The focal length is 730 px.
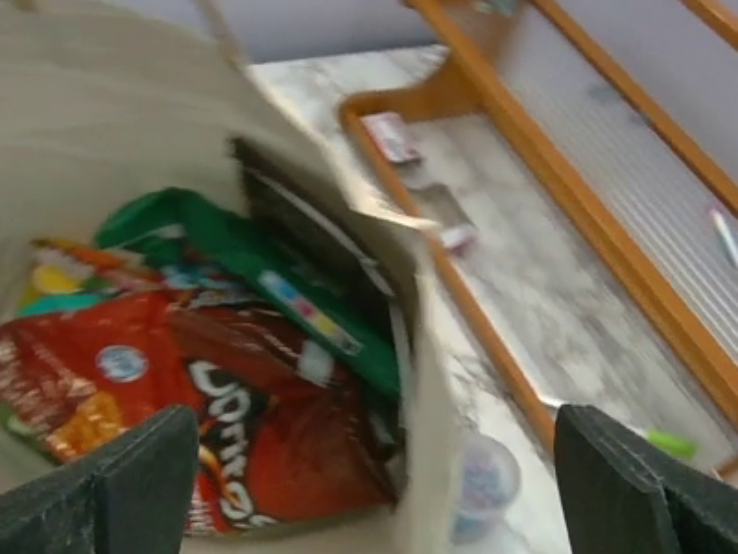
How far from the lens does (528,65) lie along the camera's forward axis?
0.631 metres

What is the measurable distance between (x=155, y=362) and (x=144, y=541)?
0.297 metres

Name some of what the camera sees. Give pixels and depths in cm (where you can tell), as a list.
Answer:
- small clear cup (480, 477)
- green packet (213, 235): 35.9 cm

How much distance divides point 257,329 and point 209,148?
97mm

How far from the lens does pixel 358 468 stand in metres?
0.368

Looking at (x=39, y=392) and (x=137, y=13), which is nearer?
(x=137, y=13)

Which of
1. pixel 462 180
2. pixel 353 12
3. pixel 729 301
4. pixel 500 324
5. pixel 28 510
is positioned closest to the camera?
pixel 28 510

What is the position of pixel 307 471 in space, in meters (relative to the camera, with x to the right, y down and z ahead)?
(-0.032, 0.102, 0.375)

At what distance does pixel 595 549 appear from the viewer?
116mm

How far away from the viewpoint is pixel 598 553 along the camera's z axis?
0.114 m

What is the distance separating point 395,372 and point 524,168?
0.490m

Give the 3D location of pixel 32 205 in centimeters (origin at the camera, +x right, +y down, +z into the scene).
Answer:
(-17.5, -3.6, 39.0)

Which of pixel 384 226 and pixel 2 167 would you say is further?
pixel 2 167

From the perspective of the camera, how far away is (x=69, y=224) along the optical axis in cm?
40.3

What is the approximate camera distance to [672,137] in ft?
1.891

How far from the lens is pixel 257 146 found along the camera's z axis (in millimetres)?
309

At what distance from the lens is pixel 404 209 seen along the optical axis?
678 millimetres

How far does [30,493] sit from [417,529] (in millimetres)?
191
